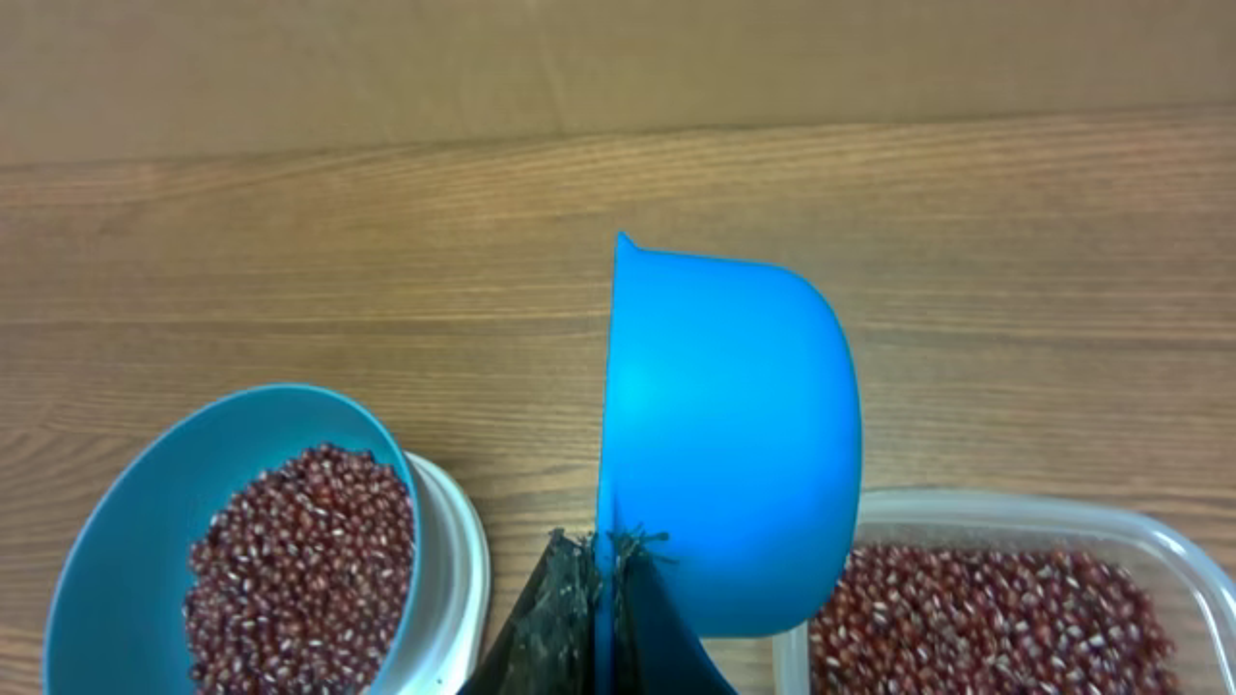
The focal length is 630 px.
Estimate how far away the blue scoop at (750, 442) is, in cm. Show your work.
True size ≈ 4.2 cm
Endpoints: (602, 432), (860, 450)
Size in pixels = √((860 - 602)² + (450 - 432)²) = 259 px
Depth = focal length · true size / size in pixels = 630 · 4.2 / 259 = 10.2 cm
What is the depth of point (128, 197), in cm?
53.9
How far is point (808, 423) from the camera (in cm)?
9.8
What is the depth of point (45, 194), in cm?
56.0
